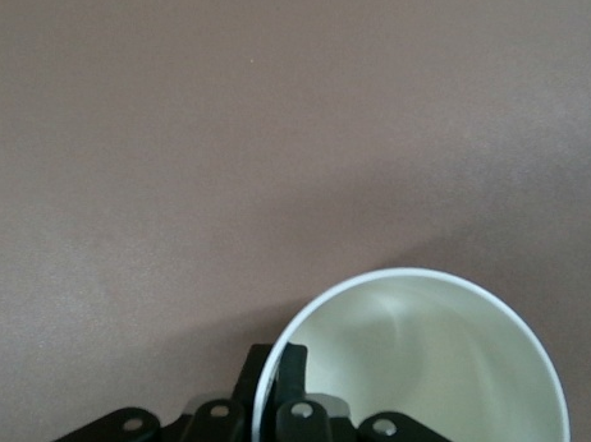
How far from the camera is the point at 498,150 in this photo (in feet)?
0.769

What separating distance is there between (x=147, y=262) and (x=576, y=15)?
24.1 centimetres

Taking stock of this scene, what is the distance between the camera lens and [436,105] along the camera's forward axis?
23.5cm

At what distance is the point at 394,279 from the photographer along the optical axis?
0.155 m

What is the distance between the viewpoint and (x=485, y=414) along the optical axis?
0.542 ft

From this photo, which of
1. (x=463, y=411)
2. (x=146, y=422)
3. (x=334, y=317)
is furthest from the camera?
(x=334, y=317)

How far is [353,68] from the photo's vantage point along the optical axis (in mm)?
234

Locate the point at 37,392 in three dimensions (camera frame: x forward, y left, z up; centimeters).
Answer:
(21.8, 11.2, -7.4)

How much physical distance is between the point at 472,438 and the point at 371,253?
0.088m

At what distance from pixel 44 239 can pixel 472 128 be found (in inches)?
8.04

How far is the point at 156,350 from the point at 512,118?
0.198 m

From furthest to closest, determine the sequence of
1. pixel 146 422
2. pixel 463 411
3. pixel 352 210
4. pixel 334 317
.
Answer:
pixel 352 210 → pixel 334 317 → pixel 463 411 → pixel 146 422

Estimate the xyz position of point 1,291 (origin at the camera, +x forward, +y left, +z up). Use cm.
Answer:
(22.0, 12.9, -3.1)

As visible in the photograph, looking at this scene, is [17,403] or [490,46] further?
[490,46]

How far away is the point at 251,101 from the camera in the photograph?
0.756 feet

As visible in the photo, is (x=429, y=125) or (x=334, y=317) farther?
(x=429, y=125)

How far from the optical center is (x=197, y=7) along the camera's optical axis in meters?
0.232

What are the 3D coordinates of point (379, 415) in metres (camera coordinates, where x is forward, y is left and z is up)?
(0.118, -0.020, -0.046)

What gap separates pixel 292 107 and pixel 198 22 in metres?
0.060

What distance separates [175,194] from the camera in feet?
0.742

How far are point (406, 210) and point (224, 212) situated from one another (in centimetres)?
8.4

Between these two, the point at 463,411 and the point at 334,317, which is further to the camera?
the point at 334,317

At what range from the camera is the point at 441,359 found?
0.189 meters
